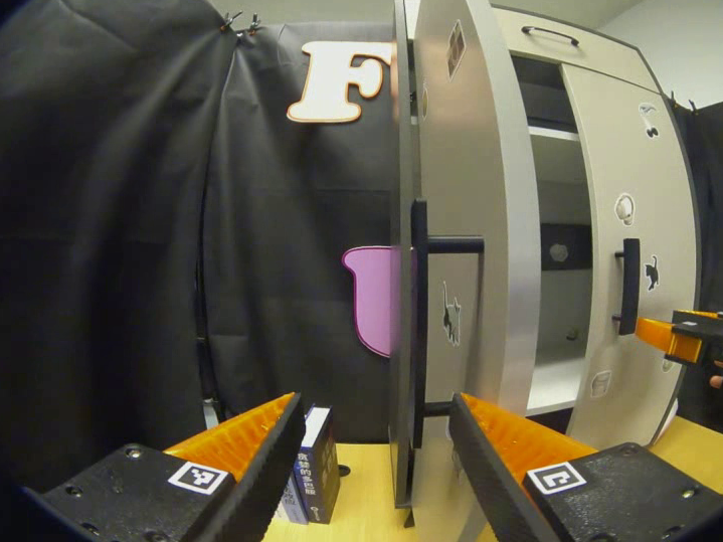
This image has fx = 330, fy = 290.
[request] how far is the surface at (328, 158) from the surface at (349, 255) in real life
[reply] 0.257 m.
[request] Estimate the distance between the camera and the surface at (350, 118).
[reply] 0.666 m.
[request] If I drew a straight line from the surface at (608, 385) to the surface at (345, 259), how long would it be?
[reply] 0.583 m.
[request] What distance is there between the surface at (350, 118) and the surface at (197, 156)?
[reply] 0.359 m.
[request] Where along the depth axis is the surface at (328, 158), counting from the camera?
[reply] 0.685 m.
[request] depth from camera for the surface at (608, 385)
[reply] 0.341 m.
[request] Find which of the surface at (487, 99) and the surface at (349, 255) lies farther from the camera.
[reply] The surface at (349, 255).
